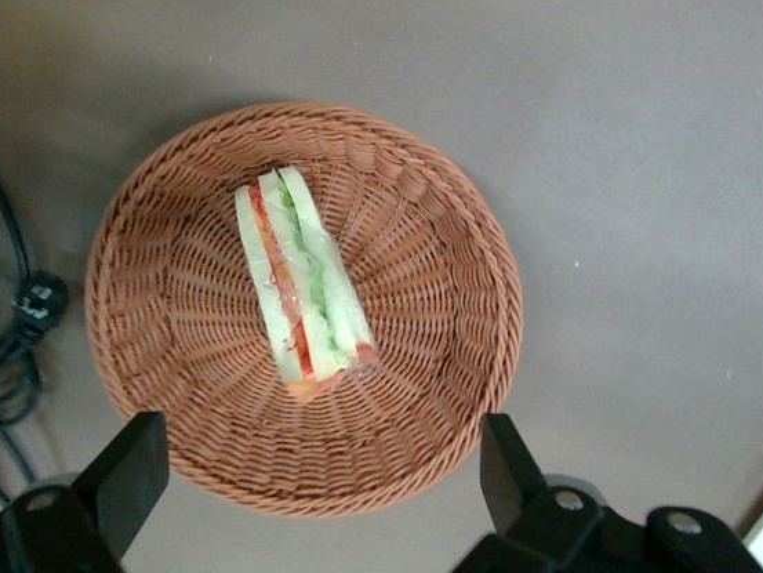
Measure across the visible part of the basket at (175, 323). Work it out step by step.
Real span ≈ 29.0 cm
Edge pixels: (152, 155), (459, 463)
Apparent span = sqrt((459 - 152)^2 + (463 - 155)^2) = 435 px
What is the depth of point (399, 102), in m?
0.37
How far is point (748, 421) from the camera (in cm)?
41.6
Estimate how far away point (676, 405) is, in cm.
41.5
